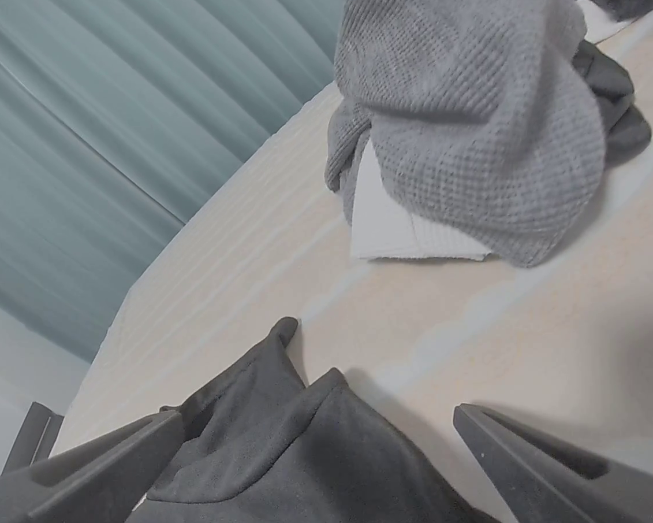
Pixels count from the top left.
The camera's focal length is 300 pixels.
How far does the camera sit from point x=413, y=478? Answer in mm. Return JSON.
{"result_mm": 82}
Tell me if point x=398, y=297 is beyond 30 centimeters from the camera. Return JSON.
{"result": false}
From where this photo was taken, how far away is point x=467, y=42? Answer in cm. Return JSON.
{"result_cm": 9.2}
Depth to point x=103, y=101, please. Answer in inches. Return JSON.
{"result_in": 41.0}
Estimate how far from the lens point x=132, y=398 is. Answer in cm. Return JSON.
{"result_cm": 33.9}
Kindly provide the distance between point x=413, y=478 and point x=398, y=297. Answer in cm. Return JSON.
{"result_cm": 8.8}
